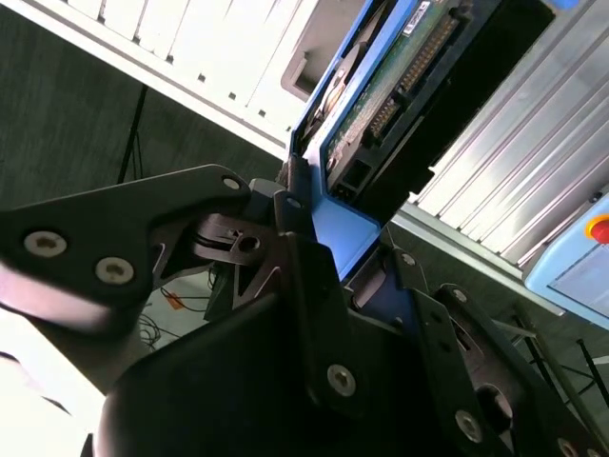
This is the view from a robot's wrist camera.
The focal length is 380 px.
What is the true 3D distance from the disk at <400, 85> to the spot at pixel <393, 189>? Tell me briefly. Straight line: 32 mm.
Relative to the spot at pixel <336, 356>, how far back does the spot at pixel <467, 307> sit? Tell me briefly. Approximately 47 mm.
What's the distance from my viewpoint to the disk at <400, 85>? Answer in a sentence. The depth is 111 mm.
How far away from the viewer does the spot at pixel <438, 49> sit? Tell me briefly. Approximately 103 mm.
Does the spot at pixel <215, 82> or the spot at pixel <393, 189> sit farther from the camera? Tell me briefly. Farther: the spot at pixel <215, 82>
